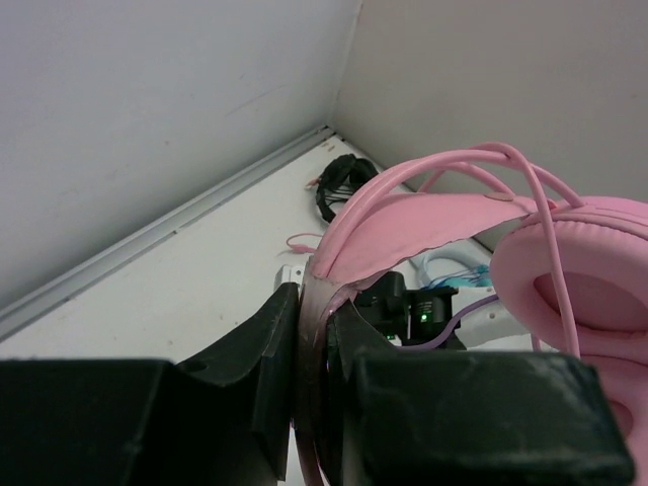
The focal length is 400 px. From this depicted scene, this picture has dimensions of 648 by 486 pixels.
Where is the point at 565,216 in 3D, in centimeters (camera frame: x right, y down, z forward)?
(10.8, -1.5, 17.7)

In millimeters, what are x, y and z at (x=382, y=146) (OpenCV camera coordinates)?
(146, -268, 1038)

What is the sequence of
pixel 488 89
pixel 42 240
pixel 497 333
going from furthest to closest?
pixel 488 89 > pixel 42 240 > pixel 497 333

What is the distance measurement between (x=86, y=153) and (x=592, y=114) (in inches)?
33.17

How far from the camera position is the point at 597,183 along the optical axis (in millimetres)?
765

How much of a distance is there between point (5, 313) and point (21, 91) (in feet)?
1.166

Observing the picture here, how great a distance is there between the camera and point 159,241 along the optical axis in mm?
733

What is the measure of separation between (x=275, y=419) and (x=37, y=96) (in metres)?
0.550

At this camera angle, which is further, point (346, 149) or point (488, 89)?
point (346, 149)

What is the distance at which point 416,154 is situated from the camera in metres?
0.987

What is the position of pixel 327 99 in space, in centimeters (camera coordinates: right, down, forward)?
(0.2, -37.9, 100.7)

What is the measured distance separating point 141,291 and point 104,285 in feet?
0.193

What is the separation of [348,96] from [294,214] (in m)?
0.380

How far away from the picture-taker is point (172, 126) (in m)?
0.661

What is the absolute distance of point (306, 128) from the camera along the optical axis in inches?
40.22

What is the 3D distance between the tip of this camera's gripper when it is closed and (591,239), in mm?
124

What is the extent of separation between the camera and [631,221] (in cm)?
16.3

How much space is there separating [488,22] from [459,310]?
1.853 ft

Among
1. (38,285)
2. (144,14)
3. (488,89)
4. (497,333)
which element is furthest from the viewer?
(488,89)

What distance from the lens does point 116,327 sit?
0.620 m

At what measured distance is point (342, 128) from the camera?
1.086 meters

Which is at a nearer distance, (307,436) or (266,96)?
(307,436)

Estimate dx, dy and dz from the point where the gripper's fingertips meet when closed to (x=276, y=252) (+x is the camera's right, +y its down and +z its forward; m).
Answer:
(-0.090, -0.008, 0.615)

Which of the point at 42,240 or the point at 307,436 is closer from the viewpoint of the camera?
the point at 307,436

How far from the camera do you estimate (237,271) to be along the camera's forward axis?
0.731 metres

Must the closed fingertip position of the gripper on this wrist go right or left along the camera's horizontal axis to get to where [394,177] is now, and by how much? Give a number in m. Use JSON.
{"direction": "right", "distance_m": 0.030}

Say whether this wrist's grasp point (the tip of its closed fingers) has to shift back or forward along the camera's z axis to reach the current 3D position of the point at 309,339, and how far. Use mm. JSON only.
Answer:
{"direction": "back", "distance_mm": 36}
